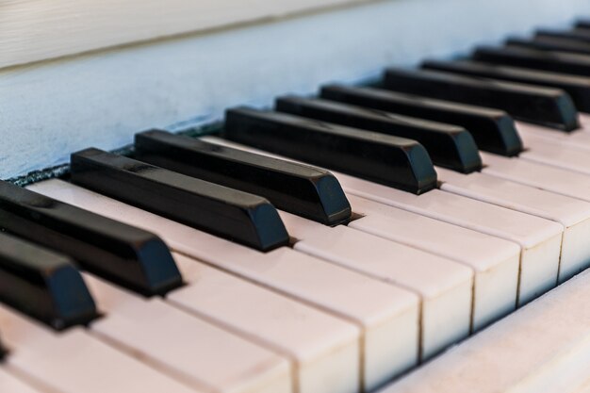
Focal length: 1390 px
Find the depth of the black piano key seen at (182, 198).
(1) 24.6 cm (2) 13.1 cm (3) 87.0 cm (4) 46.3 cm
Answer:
(4)
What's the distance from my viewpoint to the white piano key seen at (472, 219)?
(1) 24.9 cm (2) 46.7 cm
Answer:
(2)
